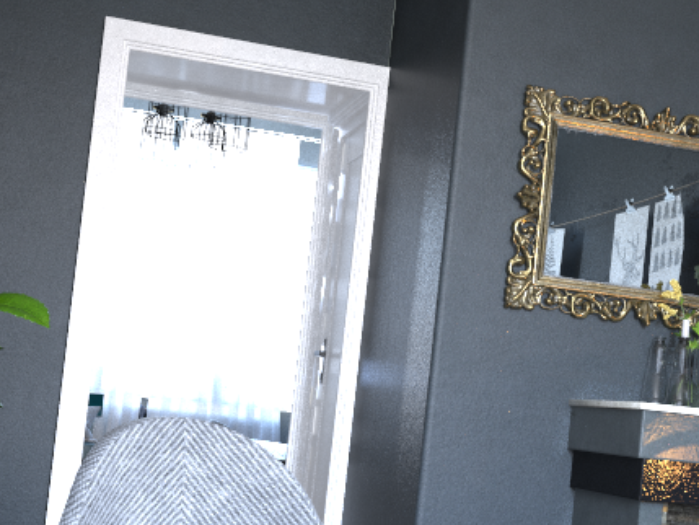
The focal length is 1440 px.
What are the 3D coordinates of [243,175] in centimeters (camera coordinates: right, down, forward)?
(-74, -62, 1053)

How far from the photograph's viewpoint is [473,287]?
4891 millimetres

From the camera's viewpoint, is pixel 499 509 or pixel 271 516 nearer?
pixel 271 516

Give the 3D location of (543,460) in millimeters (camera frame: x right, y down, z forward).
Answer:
(664, 680, 4901)

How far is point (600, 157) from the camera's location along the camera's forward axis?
197 inches

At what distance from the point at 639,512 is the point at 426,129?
5.54 ft

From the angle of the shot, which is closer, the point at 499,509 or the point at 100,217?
the point at 499,509

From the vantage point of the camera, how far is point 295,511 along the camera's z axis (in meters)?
2.69

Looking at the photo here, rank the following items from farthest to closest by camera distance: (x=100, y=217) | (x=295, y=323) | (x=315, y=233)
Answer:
(x=295, y=323), (x=315, y=233), (x=100, y=217)

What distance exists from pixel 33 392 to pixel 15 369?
109 millimetres

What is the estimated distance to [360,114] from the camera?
6.51 meters

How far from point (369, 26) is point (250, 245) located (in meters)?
4.54

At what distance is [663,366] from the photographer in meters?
4.94

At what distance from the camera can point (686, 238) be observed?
16.6 ft

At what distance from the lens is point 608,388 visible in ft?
16.3

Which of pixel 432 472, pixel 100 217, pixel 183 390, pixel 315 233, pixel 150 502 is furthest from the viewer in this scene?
pixel 183 390

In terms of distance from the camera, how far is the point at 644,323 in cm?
497

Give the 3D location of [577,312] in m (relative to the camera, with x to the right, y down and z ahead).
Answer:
(0.79, 0.17, 4.94)

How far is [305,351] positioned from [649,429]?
2730 millimetres

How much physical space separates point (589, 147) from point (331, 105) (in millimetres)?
1948

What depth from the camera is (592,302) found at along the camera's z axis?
4.95 metres

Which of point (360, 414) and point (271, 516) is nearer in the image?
point (271, 516)

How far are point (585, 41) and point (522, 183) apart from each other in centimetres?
56
